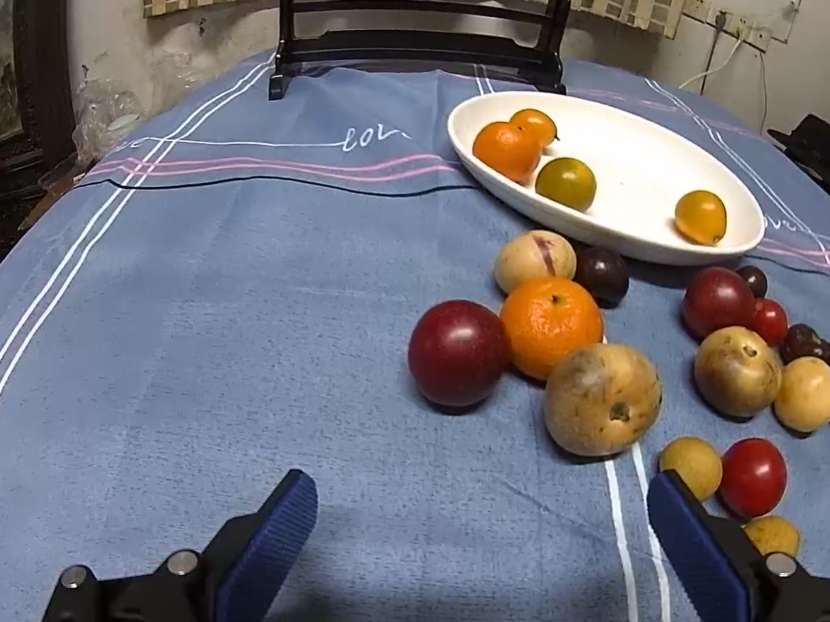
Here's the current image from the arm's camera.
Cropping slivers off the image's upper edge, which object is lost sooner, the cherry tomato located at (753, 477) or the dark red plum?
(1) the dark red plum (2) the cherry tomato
(1)
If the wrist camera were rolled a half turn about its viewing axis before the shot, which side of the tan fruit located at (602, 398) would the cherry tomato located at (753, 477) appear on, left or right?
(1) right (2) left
(2)
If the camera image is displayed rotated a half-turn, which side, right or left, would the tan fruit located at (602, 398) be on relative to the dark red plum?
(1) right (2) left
(2)
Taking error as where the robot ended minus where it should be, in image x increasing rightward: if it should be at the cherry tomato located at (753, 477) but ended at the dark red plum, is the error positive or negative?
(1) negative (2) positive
(1)
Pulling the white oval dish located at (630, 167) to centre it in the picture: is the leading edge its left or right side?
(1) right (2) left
(2)
